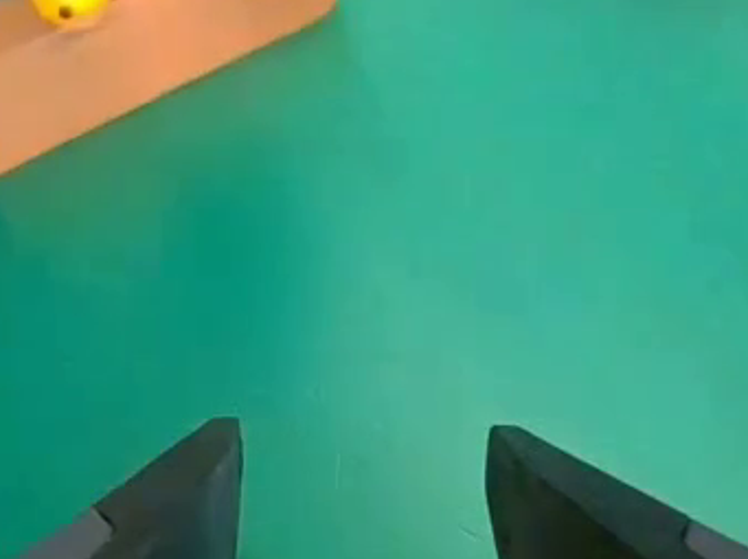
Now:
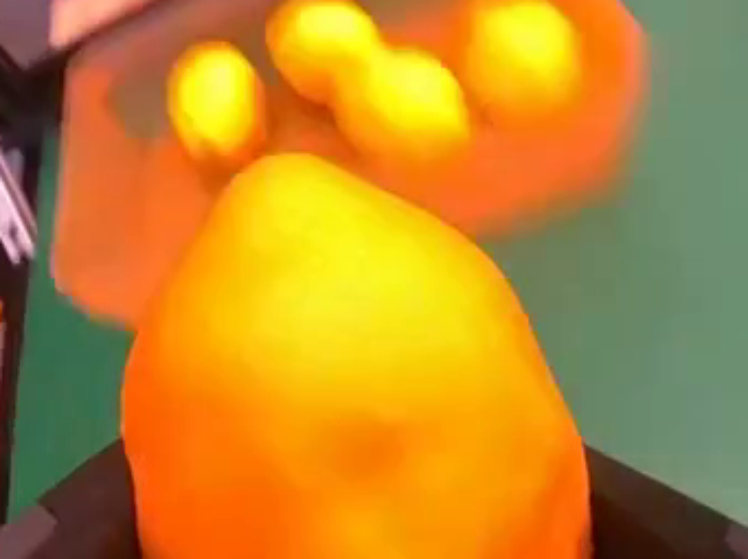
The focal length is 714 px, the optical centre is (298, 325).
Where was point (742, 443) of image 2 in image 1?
[418, 158]
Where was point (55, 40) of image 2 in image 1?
out of view
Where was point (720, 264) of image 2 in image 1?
[401, 57]
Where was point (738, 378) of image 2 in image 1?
[414, 121]
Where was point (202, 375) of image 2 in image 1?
out of view
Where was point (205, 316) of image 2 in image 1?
out of view
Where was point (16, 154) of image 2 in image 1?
out of view
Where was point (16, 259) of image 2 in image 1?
out of view
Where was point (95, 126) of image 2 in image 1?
out of view
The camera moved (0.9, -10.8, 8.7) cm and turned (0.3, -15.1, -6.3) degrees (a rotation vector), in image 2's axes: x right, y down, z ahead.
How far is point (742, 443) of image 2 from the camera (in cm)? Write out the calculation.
Match in image 1: (418, 158)
Lens distortion: small
With the camera's turn undone = (418, 158) rotated by (-0.3, 15.1, 6.3) degrees = (645, 174)
Parallax in y = 174 − 443 = -269 px
Pixels from centre = 174 − 325 = -151 px
Depth = (focal length × move down − pixels from centre × move ahead) ÷ parallax = (714 × (-10.8) − (-151) × 8.7) ÷ (-269) = (-7711.2 − (-1313.7)) ÷ (-269) = -6397.5 ÷ (-269) = 23.8 cm
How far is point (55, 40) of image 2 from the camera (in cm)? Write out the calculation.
Match in image 1: out of view, so can't triangulate
Estimated depth ≈ 51.2 cm
